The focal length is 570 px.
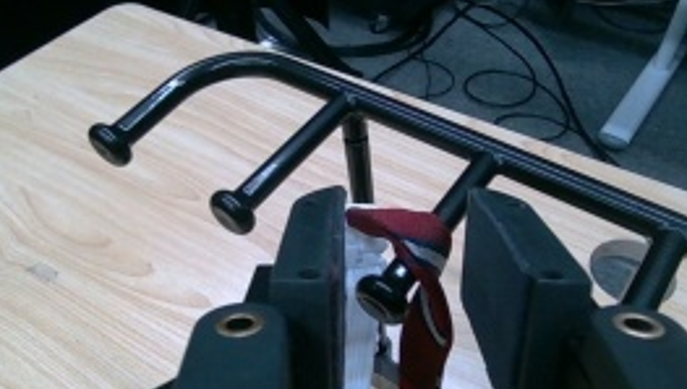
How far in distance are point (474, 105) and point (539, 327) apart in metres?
1.443

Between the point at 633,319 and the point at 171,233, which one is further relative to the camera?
the point at 171,233

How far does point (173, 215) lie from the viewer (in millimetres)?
395

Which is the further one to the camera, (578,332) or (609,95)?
(609,95)

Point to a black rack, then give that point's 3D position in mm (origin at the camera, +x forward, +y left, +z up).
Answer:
(434, 134), at (147, -24, 15)

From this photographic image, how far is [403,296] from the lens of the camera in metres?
0.097

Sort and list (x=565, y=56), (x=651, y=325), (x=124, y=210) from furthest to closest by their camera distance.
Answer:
(x=565, y=56), (x=124, y=210), (x=651, y=325)

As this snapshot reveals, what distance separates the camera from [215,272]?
35.8 cm

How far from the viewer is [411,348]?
0.132 metres

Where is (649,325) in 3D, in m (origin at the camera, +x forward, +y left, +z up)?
(0.068, -0.038, -0.016)

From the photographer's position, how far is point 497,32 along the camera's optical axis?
1.679 meters

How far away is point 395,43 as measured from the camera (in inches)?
65.48

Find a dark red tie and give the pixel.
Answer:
(421, 335)

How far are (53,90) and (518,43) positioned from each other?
1402 millimetres

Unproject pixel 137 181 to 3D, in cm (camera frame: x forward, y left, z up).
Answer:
(42.1, 15.1, 0.9)

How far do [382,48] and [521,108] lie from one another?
1.461ft

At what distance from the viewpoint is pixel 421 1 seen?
1642 millimetres

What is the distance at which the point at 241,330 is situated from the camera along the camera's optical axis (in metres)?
0.071

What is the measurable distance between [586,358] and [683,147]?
1432 mm
